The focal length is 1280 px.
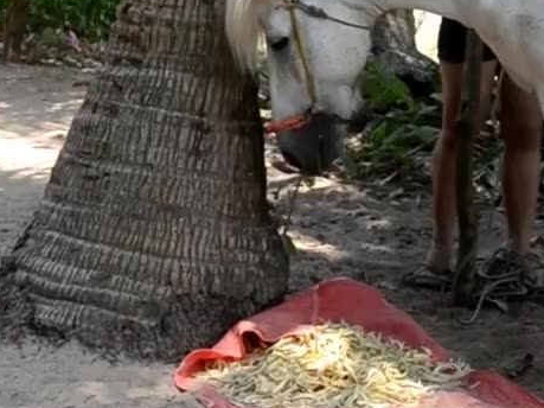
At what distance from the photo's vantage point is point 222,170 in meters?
3.97

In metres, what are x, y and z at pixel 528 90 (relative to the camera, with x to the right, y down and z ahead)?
(0.73, -0.33, 3.70)

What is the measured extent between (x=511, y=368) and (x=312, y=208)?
2.17 m

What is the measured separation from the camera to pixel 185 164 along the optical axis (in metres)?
3.94

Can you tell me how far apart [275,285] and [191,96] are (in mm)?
661

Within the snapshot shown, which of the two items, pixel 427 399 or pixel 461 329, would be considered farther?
pixel 461 329

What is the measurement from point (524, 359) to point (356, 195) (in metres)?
2.40

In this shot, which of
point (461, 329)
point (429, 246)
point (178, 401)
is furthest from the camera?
point (429, 246)

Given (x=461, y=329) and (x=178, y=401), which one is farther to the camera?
(x=461, y=329)

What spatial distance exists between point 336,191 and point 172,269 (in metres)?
2.56

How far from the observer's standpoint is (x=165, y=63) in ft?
13.0

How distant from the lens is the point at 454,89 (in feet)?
14.8

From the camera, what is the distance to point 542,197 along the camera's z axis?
617 cm

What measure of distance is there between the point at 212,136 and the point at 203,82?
6.8 inches

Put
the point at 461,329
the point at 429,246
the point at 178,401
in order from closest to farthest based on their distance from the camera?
the point at 178,401, the point at 461,329, the point at 429,246

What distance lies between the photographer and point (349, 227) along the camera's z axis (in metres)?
5.76

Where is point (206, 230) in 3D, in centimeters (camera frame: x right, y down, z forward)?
(-20, 8, 395)

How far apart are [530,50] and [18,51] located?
7.65 meters

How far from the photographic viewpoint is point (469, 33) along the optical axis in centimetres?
431

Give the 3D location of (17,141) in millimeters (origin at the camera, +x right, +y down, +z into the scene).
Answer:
(-1471, -357, 7277)

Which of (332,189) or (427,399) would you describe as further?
(332,189)

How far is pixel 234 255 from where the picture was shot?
3.98 m

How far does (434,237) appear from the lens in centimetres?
486
